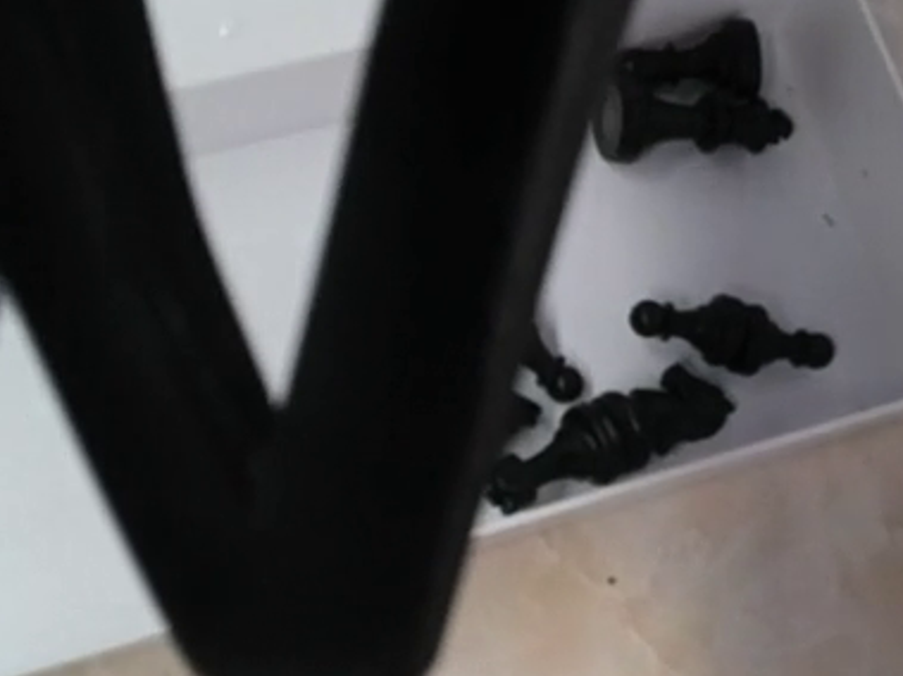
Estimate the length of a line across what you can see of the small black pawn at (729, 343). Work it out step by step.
Actual size ≈ 1.5 cm
Opposite edges: (721, 368), (743, 303)
Size in pixels = √((743 − 721)² + (368 − 303)²) = 69 px
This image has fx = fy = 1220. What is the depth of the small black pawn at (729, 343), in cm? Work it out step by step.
Depth = focal length × actual size ÷ size in pixels = 1220 × 1.5 ÷ 69 = 26.5 cm
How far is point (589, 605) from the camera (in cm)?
25.4
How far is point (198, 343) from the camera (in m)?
0.075
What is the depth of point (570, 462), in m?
0.243
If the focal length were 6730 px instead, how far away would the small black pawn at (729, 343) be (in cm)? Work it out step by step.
Depth = focal length × actual size ÷ size in pixels = 6730 × 1.5 ÷ 69 = 146.3 cm
